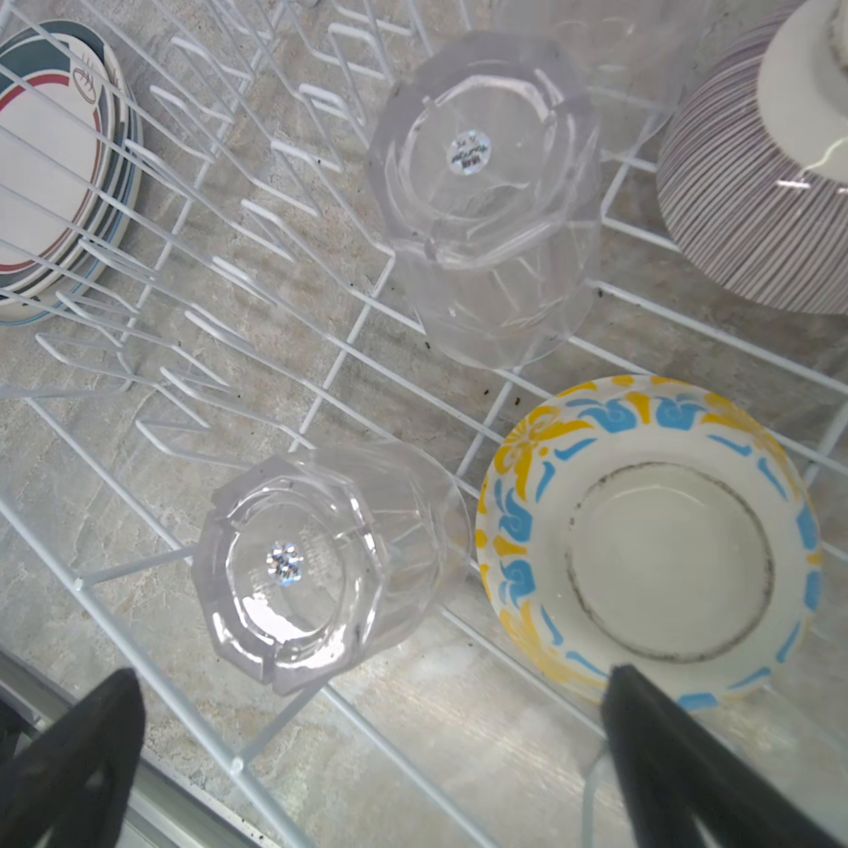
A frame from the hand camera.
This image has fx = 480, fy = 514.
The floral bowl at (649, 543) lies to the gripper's right.
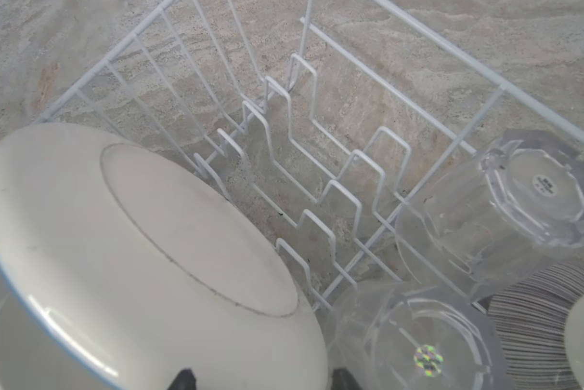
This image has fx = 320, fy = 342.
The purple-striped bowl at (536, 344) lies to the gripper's right.
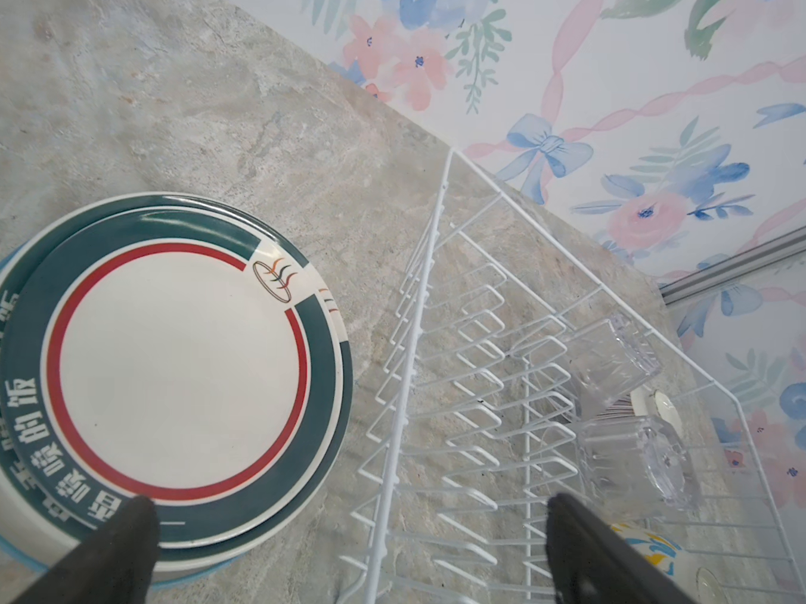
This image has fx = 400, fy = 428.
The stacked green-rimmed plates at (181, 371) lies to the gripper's left.
